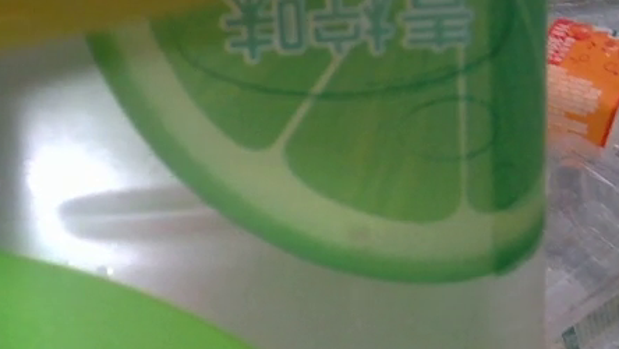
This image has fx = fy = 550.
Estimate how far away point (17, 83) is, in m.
0.045
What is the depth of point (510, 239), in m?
0.049
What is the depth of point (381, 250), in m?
0.046
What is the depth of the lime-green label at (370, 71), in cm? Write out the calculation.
True size ≈ 3.8 cm
Endpoints: (105, 71), (543, 71)
Size in the image = 543 - 105 = 438 px
Distance = focal length · true size / size in the image = 550 · 3.8 / 438 = 4.8 cm
